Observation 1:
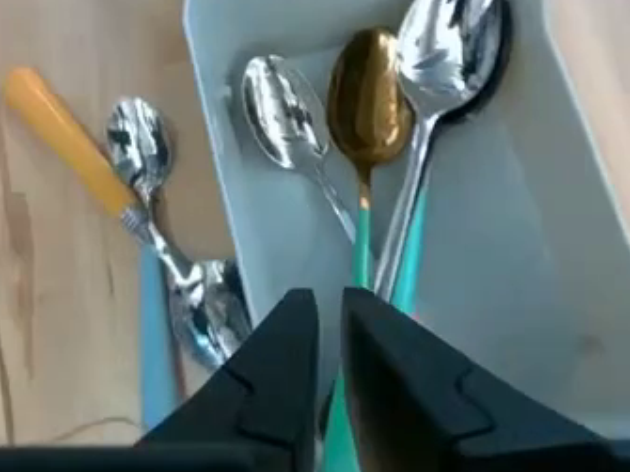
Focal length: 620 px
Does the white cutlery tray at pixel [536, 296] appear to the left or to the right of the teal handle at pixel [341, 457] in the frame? right
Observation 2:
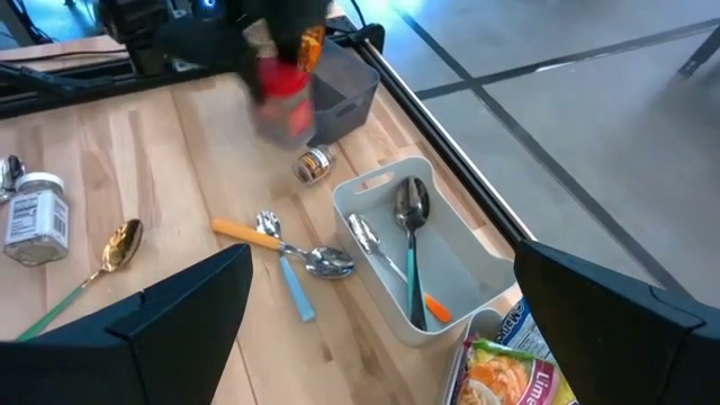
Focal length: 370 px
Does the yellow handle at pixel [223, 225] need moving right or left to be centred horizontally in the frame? right
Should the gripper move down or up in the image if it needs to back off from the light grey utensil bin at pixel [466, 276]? up
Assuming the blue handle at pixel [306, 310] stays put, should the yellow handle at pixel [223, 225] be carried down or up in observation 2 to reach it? down
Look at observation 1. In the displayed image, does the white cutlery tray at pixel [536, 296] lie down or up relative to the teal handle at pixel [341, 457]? up
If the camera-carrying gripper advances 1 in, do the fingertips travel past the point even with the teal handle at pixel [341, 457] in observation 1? Nope.
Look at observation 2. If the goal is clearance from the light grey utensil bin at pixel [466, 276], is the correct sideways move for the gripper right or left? left
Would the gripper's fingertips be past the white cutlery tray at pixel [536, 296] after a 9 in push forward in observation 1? Yep.
